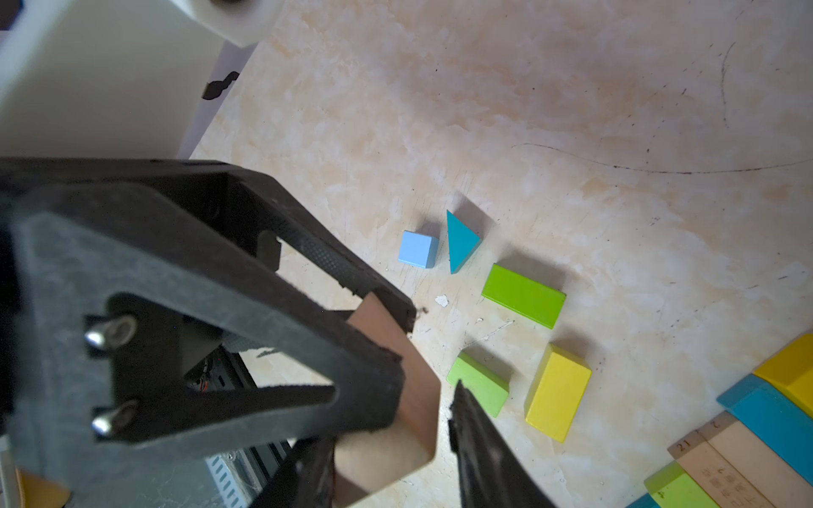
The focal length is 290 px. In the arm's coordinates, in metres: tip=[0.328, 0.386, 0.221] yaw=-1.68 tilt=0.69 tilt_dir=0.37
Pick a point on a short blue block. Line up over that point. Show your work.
Short blue block: pixel (419, 246)
Going straight down, the gripper lands at: (398, 408)
Offset right in the picture ≈ -0.044 m, after correcting for the viewing angle (in raw pixels, the point is right of the landing spot)
Offset up in the picture ≈ 0.076 m
Picture right, in the arm's axes = (cos(yaw), sin(yaw)) = (cos(-1.68), sin(-1.68)) = (-0.109, -0.994)
Picture up, in the arm's axes = (-sin(yaw), cos(yaw)) = (0.994, -0.109)
Move = offset right · picture right + offset up · picture up = -0.044 · (-0.109, -0.994) + 0.076 · (0.994, -0.109) = (0.080, 0.035) m
Goal = tip + move = (0.328, 0.386) + (0.080, 0.035) = (0.408, 0.421) m
Length of the move = √(0.080² + 0.035²) = 0.087 m
Lined up already (within 0.02 m)? 0.087 ≥ 0.02, so no
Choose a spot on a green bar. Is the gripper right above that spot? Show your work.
Green bar: pixel (512, 290)
Going straight down, the gripper lands at: (398, 408)
Offset right in the picture ≈ 0.038 m
Offset up in the picture ≈ 0.036 m
Picture right, in the arm's axes = (cos(yaw), sin(yaw)) = (cos(-1.68), sin(-1.68)) = (-0.109, -0.994)
Picture up, in the arm's axes = (-sin(yaw), cos(yaw)) = (0.994, -0.109)
Move = offset right · picture right + offset up · picture up = 0.038 · (-0.109, -0.994) + 0.036 · (0.994, -0.109) = (0.032, -0.042) m
Goal = tip + move = (0.328, 0.386) + (0.032, -0.042) = (0.360, 0.344) m
Length of the move = √(0.032² + (-0.042)²) = 0.053 m
Lined up (within 0.02 m)? 0.053 ≥ 0.02, so no
